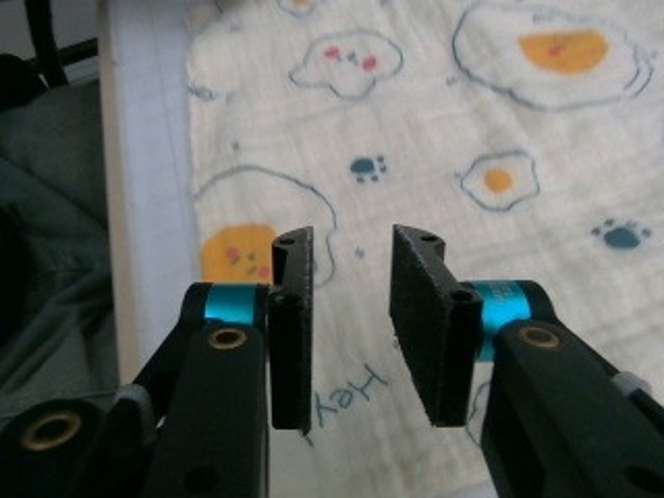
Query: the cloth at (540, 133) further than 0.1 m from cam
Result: Yes
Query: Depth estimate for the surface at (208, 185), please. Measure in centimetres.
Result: 20.6 cm
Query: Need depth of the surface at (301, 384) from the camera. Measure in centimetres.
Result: 8.1 cm
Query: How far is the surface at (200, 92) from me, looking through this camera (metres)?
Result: 0.242 m
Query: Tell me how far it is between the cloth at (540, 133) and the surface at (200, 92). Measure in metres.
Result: 0.171 m
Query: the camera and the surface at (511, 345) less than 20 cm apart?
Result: Yes
